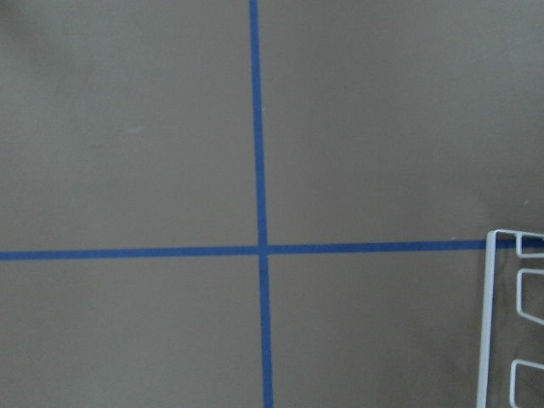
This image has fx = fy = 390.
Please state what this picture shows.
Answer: The picture shows a plain grey-brown surface divided by two crossing blue lines, with part of a white rack-like frame at the lower right.
what is distance of the holder at (484, 323) to the camera
Answer in centimeters. A rough figure will do.
Answer: 40
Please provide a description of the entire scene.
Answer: The scene is a dimly lit, mostly empty grey-brown surface. A vertical blue line and a horizontal blue line cross near the middle, dividing the surface into four sections. At the lower right, a white frame with rounded bars, resembling a rack, is partly cut off by the edge of the image.
depth of the spot at (455, 366)
Answer in centimeters. A rough figure will do.
Answer: 40
How far does the camera sit from the spot at (528, 380) (centimeters)? A rough figure will do.
Answer: 39
